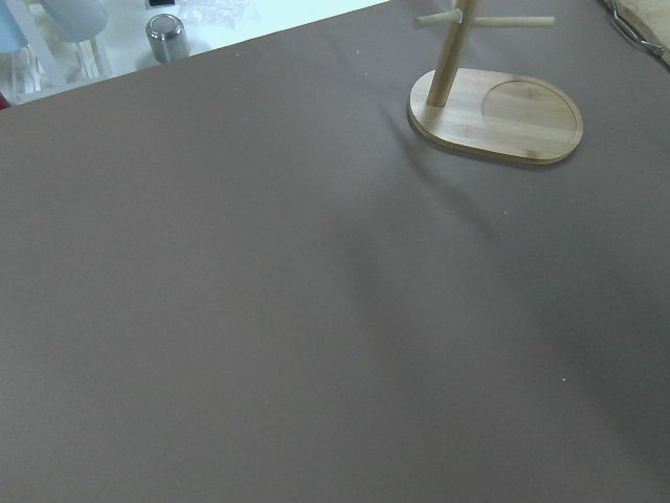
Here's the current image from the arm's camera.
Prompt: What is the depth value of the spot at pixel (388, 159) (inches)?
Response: 22.7 in

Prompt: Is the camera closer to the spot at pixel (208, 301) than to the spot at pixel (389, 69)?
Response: Yes

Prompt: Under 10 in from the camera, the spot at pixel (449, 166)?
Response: No

